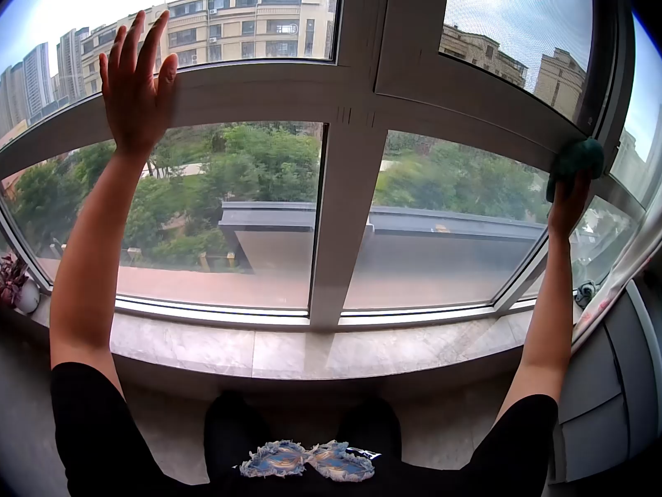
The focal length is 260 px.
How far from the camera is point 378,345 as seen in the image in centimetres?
60.9

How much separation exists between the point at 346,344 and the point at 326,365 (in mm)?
74

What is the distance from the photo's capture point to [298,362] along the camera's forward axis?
554 mm

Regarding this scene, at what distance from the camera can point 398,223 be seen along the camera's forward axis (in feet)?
2.341

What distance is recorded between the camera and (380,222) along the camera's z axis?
700 mm

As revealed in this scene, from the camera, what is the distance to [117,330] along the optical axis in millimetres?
493

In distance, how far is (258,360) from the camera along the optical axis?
543mm

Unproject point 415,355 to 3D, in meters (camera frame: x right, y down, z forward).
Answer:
(0.222, 0.278, 0.594)

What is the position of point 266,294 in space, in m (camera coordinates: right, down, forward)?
(-0.161, 0.116, 0.621)

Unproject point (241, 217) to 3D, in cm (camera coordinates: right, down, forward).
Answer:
(-24.9, -8.5, 67.6)

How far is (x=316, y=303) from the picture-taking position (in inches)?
20.93

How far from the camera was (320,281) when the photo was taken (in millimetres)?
470

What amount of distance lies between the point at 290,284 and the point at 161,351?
1.287 ft

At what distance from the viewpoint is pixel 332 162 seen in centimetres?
30.5

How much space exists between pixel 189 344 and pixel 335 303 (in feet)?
1.267
